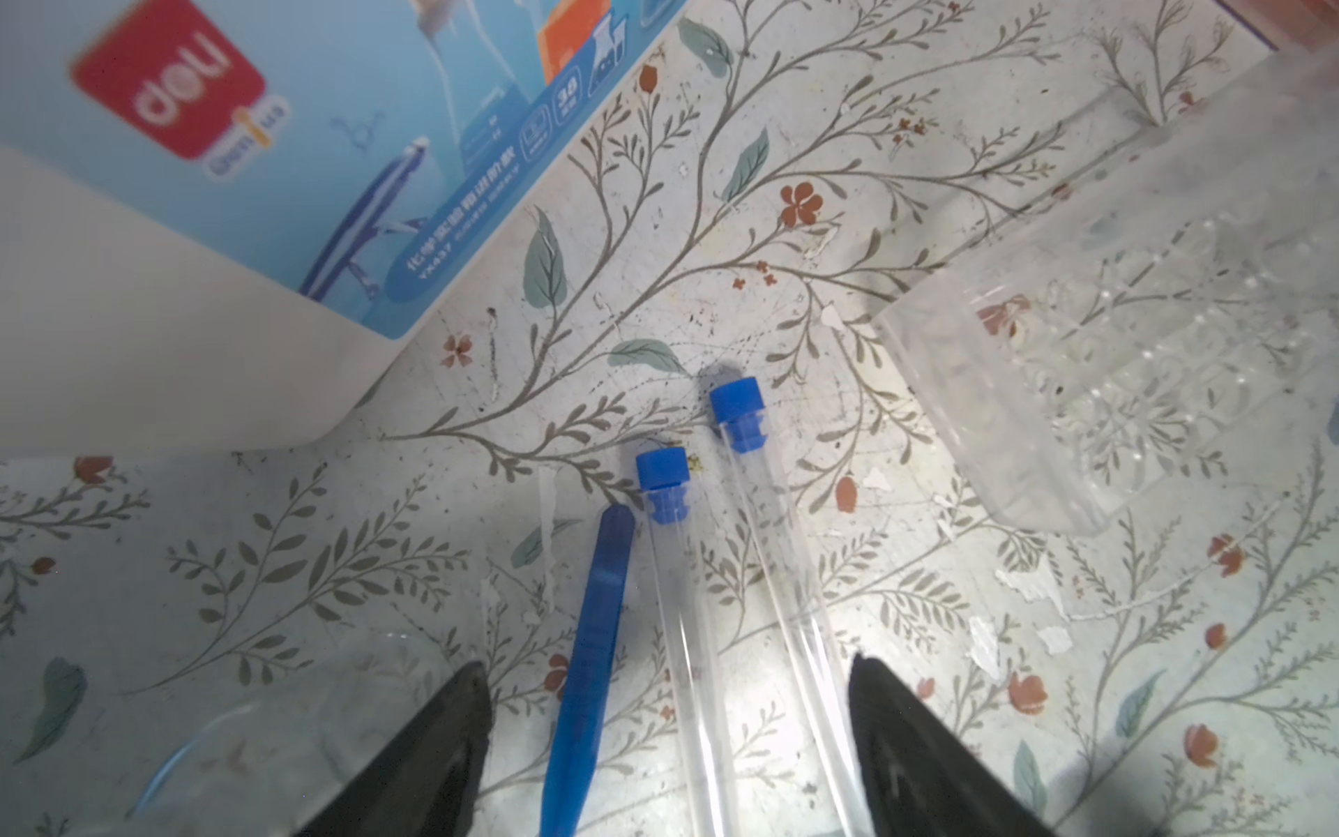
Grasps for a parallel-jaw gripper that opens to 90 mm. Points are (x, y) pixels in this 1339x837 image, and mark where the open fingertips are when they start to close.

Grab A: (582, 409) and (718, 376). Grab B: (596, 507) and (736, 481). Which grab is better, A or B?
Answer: B

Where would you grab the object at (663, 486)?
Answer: [[608, 506], [726, 484]]

